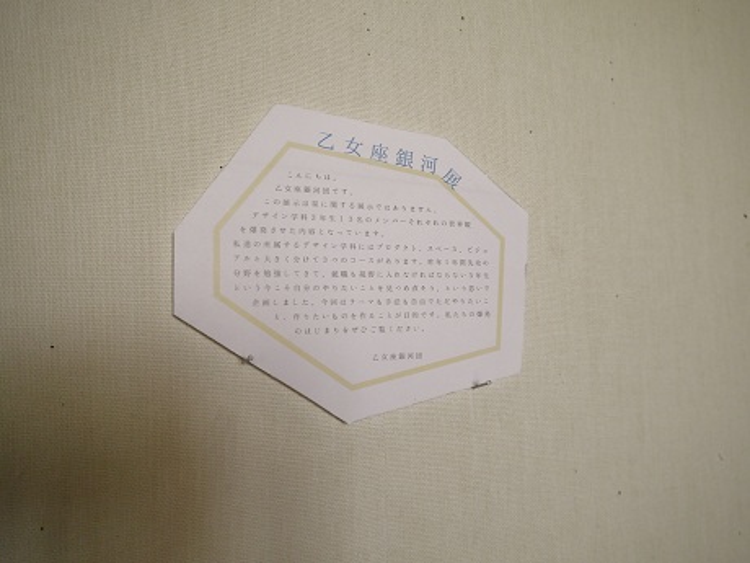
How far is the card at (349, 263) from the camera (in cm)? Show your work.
Edge pixels: (171, 263), (526, 263)
True span ≈ 24.9 cm
Apparent span = 526 - 171 = 355 px
Focal length ≈ 610 px
Depth = focal length · true span / apparent span = 610 · 24.9 / 355 = 42.8 cm
